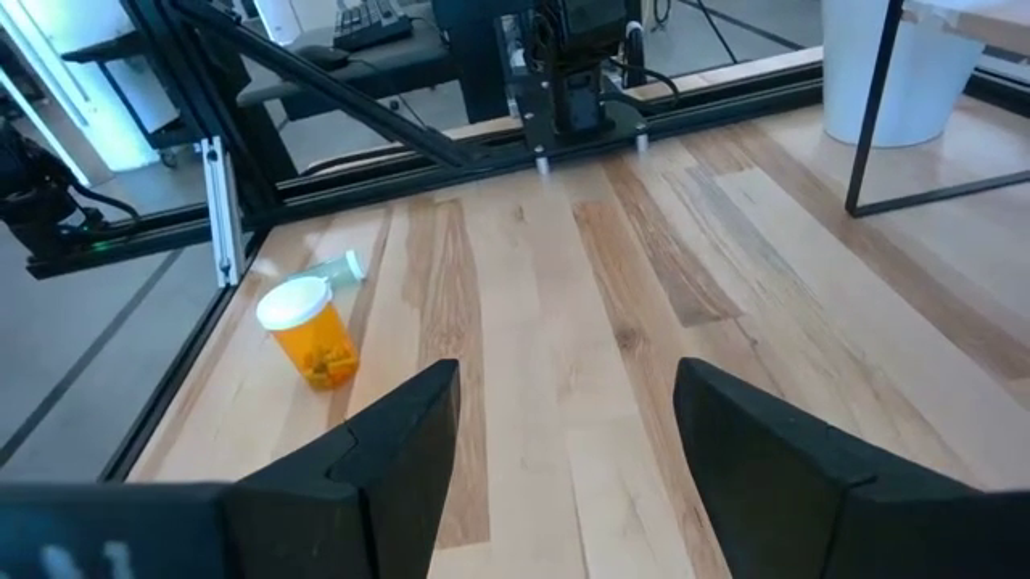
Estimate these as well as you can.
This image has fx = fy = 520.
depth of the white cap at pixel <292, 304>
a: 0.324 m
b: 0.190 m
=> a
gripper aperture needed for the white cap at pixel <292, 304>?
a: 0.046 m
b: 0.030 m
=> a
